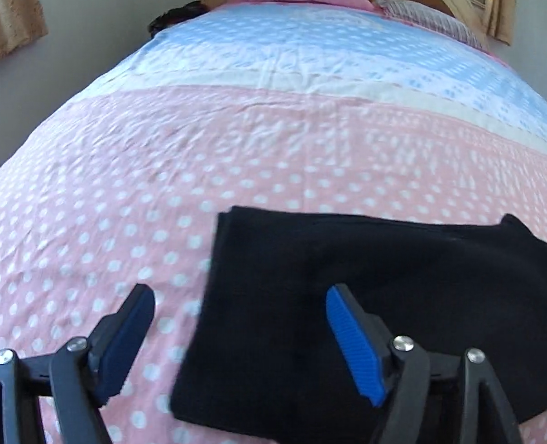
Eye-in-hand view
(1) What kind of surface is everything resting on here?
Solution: It is a bed with a patterned cover.
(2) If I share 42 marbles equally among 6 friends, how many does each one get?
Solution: Each friend gets 7 marbles.
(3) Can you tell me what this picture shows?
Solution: A two-fingered gripper is held over a folded black piece of fabric lying on a bed with a pink, white and blue dotted cover.
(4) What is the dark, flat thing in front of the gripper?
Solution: It is a folded piece of black fabric, likely a garment.
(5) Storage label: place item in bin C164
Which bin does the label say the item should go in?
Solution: Bin C164
(6) what is distance between the black fabric pants seen at x=405, y=314 and the spot at x=84, y=373
(in centimeters) Format: JSON
Solution: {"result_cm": 15.4}
